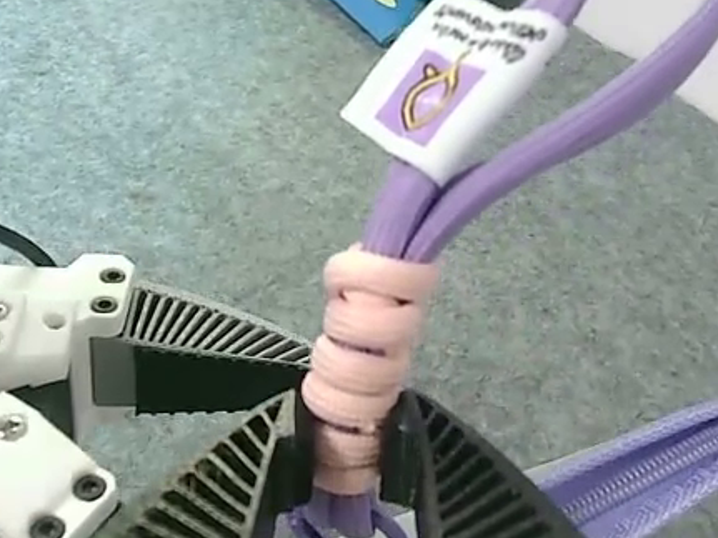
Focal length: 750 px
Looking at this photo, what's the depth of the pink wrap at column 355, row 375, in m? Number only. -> 0.116
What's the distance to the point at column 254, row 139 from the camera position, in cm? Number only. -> 54.4
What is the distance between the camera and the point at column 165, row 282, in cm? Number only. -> 46.1
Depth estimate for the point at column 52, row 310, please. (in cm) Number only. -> 17.9
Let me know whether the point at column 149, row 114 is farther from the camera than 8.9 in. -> Yes
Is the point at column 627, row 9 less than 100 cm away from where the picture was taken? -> Yes
